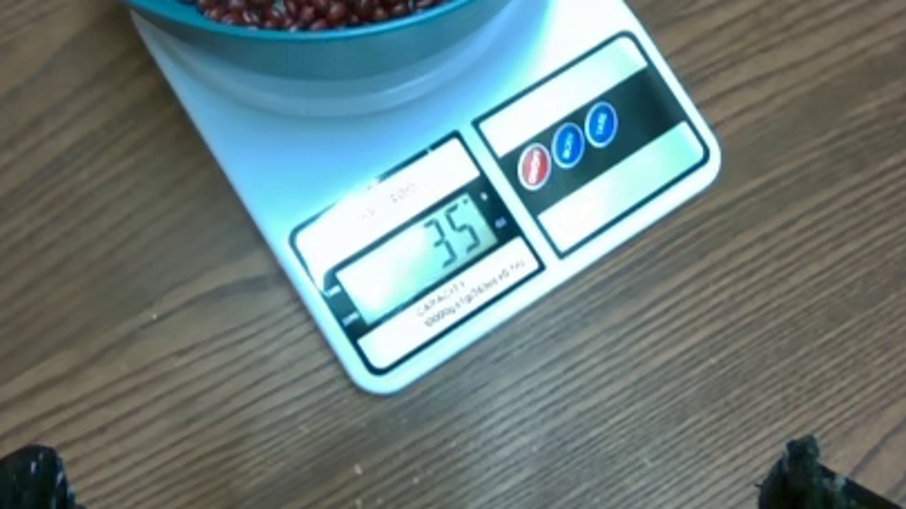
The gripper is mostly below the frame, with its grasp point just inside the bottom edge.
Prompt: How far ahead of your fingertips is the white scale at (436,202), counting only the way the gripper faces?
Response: Around 6.0 in forward.

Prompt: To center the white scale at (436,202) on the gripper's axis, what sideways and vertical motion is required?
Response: Move 0.1 in right and 1.0 in down.

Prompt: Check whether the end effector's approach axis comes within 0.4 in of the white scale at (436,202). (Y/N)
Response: N.

